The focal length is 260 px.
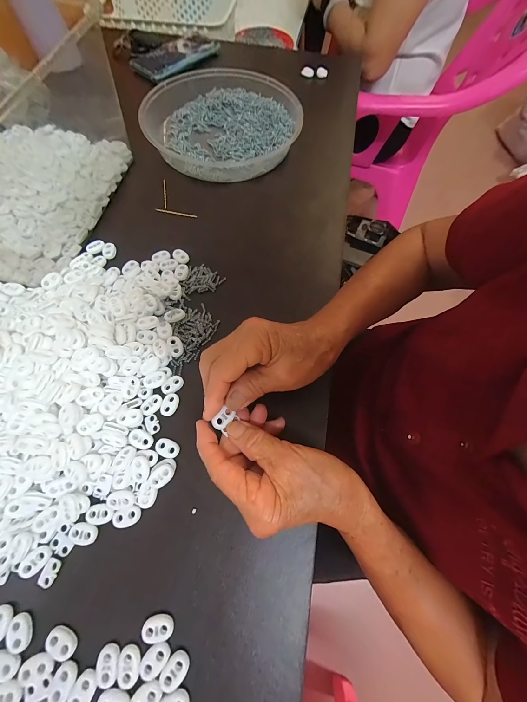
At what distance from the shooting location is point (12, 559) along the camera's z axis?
208 mm

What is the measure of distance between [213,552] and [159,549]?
0.044 meters

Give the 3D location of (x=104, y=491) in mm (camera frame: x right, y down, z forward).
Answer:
(-139, 123, 231)

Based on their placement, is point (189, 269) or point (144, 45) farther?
point (144, 45)

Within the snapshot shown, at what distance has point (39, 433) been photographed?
21.9 cm

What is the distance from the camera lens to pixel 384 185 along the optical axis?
103.1 centimetres

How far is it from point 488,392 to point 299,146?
394mm

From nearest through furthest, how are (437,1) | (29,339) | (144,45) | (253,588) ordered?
1. (253,588)
2. (29,339)
3. (144,45)
4. (437,1)

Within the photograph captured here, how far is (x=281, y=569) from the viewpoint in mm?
218

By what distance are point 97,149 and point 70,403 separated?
37.4 centimetres

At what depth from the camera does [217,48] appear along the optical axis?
525 mm

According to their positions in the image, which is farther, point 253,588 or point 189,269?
point 189,269

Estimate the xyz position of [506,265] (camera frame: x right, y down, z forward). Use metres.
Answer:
(0.182, -0.064, 0.199)

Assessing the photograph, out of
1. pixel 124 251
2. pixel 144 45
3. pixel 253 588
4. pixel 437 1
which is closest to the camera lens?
pixel 253 588

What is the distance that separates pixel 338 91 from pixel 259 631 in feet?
2.663

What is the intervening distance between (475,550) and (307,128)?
774 millimetres

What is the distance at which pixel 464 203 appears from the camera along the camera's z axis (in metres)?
1.527

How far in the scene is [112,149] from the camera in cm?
38.1

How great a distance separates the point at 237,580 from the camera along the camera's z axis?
0.215 meters

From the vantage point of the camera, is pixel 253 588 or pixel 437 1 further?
pixel 437 1

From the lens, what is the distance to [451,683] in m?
0.202

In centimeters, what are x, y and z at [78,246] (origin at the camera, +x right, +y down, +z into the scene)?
(-23.0, -13.0, 33.0)

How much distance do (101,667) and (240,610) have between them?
0.102m
